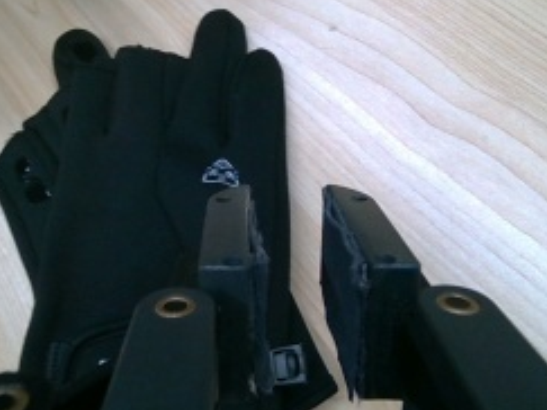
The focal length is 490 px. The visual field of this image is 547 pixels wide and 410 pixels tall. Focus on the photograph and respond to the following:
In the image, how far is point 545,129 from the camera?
0.219 m

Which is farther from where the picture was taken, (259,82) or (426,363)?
(259,82)

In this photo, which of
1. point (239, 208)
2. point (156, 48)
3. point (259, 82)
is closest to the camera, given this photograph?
point (239, 208)

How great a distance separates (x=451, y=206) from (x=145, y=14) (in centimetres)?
18.6

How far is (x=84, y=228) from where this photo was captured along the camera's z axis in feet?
0.679

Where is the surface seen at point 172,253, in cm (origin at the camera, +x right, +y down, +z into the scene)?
(-4.1, 2.0, 19.8)

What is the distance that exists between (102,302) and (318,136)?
119mm

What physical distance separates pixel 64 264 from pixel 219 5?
0.156m

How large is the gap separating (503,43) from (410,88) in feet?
0.164

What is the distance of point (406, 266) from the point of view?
0.245ft

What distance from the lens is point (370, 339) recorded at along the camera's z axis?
0.078 meters

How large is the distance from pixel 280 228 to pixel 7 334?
0.424 ft

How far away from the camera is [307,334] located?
19.2cm

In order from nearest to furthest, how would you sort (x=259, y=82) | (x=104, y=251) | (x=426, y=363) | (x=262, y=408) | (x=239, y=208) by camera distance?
(x=426, y=363) < (x=239, y=208) < (x=262, y=408) < (x=104, y=251) < (x=259, y=82)

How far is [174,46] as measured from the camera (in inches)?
9.94

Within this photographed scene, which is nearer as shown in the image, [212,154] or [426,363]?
[426,363]

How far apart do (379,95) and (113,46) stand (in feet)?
0.467

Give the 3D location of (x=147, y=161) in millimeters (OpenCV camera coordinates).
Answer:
(-56, -20, 215)

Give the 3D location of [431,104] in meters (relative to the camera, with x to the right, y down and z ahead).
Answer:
(0.072, -0.046, 0.228)

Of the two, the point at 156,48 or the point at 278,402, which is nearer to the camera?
the point at 278,402

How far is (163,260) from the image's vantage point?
0.197 meters

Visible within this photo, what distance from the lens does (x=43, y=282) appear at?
20.0cm

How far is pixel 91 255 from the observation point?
20.2 cm
